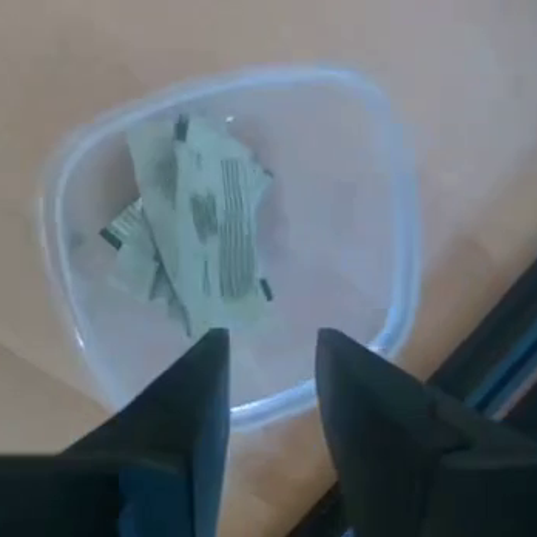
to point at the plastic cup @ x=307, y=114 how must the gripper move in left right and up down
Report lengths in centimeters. Right: 1.9 cm, up: 4.8 cm.
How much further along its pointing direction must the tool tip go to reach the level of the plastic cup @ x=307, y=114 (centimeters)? Around 7.5 cm.
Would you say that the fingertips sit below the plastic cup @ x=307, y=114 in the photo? Yes.
